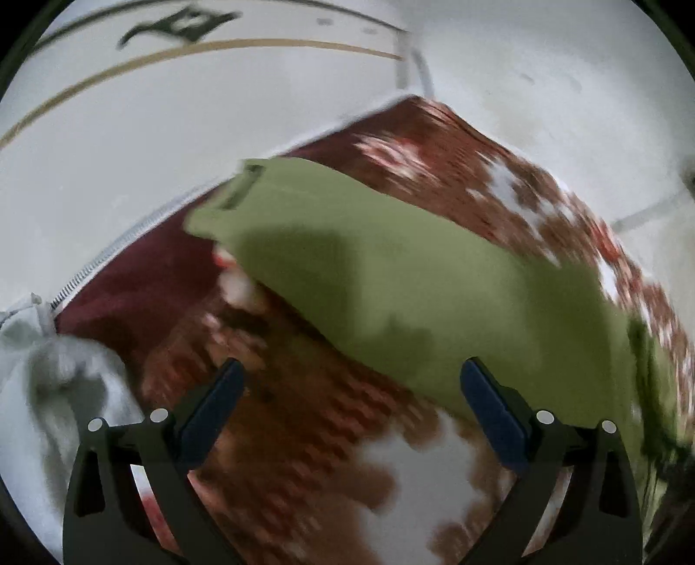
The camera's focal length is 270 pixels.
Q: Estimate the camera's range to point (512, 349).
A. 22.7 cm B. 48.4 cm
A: A.
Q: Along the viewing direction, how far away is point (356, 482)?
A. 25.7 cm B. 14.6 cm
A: B.
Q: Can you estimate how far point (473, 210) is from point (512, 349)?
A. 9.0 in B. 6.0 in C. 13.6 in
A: A.
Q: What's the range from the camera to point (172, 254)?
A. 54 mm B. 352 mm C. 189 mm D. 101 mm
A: C.
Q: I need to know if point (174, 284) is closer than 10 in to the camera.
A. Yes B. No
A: A.
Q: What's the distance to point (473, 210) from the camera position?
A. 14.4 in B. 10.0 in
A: A.
